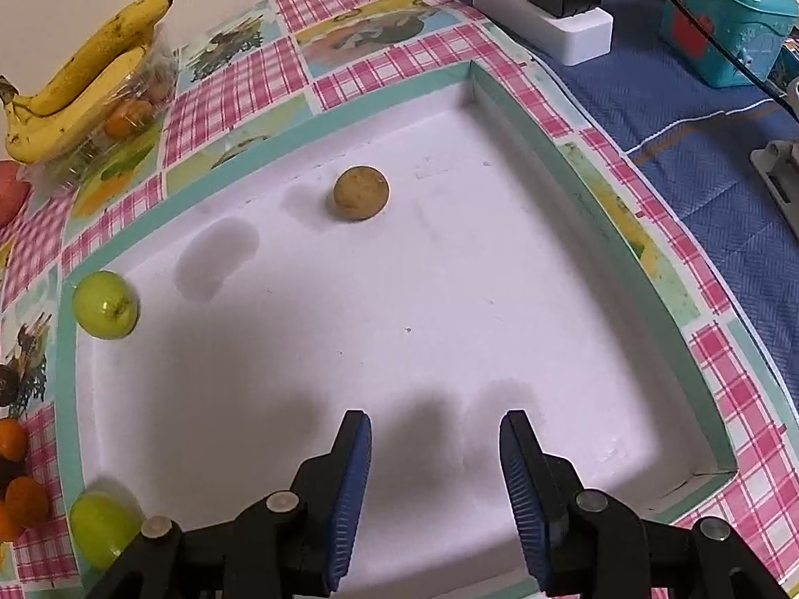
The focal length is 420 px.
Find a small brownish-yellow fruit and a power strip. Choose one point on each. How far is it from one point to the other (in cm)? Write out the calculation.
Small brownish-yellow fruit: pixel (362, 189), depth ≈ 18.4 cm
Power strip: pixel (572, 40), depth ≈ 21.7 cm
Difference in the image plane ≈ 16.8 cm
Depth difference = 21.7 - 18.4 = 3.3 cm
Total distance = √(difference in the image plane² + depth difference²) = √(16.8² + 3.3²) = 17.1 cm
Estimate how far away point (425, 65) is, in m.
0.24
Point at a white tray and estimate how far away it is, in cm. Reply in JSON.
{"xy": [492, 292], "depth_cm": 17.8}
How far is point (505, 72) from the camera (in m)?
0.23
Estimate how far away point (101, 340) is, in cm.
20.8
